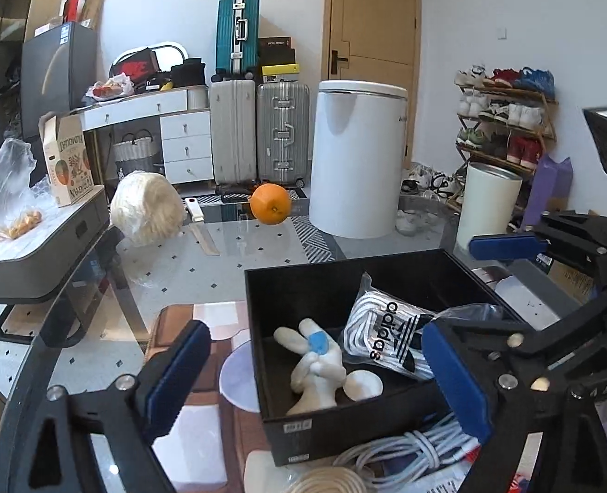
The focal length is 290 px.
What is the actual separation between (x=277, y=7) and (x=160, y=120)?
1.28 metres

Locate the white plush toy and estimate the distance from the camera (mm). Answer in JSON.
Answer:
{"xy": [317, 368], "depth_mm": 177}

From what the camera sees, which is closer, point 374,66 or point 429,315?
point 429,315

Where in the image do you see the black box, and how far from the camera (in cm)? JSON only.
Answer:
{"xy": [319, 280], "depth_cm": 21.6}

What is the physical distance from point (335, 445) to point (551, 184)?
150.9 centimetres

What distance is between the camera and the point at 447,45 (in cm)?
167.9

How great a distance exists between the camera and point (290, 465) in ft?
0.46

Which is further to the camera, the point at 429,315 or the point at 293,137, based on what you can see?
the point at 293,137

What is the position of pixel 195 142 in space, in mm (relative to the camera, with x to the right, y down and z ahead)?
(-721, -687, 1707)

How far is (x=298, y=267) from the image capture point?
0.680 ft

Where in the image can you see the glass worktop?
[245, 260]

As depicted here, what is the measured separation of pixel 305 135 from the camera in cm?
183.8

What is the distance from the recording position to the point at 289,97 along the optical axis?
5.465 feet

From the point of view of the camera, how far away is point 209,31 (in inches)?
64.42

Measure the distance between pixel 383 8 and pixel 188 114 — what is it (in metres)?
1.90

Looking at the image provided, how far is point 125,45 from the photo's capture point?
1.50m

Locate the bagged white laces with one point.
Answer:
(386, 343)

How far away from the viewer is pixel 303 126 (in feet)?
5.89

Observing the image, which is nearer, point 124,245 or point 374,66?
point 124,245

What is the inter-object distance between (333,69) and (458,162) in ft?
4.22

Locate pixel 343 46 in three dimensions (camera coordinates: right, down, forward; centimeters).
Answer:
(31.8, -167.2, 194.0)
